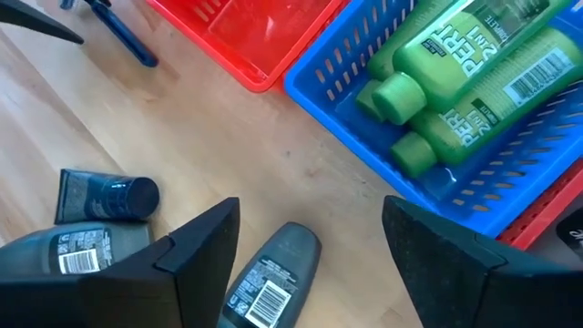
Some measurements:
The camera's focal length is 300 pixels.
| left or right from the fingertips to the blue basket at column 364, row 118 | right |
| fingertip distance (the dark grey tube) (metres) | 0.172 |
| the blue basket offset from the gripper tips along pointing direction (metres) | 0.088 |
